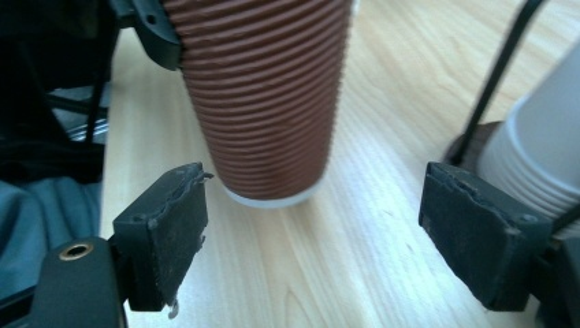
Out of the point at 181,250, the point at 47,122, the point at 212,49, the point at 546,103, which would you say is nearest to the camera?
the point at 181,250

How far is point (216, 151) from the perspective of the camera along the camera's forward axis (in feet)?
0.46

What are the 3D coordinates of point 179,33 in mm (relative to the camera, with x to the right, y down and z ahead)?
(-38, -45, 103)

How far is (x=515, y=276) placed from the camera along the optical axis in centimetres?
6.5

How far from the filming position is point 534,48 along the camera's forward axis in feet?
0.87

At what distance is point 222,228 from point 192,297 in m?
0.05

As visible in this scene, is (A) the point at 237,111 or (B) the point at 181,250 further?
(A) the point at 237,111

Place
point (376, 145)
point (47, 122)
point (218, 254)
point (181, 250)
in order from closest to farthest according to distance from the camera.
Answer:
point (181, 250) → point (218, 254) → point (376, 145) → point (47, 122)

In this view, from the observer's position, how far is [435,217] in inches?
3.50

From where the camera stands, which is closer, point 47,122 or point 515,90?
point 515,90

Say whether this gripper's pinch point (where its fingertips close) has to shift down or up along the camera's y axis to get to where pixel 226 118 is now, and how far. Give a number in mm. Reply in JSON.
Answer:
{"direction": "up", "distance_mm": 25}

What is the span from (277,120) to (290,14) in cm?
3.9

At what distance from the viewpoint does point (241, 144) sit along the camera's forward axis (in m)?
0.13

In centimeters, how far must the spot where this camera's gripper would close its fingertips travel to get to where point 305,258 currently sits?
9.7

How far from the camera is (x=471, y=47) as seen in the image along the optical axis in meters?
0.28

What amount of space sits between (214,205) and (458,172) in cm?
17.6

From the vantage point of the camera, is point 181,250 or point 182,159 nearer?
point 181,250

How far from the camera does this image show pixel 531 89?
0.788 ft

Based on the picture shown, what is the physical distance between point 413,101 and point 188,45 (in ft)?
0.67

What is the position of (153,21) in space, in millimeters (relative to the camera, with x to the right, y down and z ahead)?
(-47, -49, 102)

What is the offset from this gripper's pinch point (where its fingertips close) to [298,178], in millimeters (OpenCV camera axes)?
(-4, 1, 33)

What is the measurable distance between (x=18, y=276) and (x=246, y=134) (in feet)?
0.60

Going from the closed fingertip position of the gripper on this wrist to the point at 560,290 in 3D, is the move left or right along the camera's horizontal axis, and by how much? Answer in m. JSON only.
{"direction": "right", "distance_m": 0.043}

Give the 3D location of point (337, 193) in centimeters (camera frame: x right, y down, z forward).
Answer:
(3.5, 2.1, 21.5)

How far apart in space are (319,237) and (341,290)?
1.41 inches

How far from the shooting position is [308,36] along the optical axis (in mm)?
99

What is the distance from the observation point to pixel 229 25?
93 mm
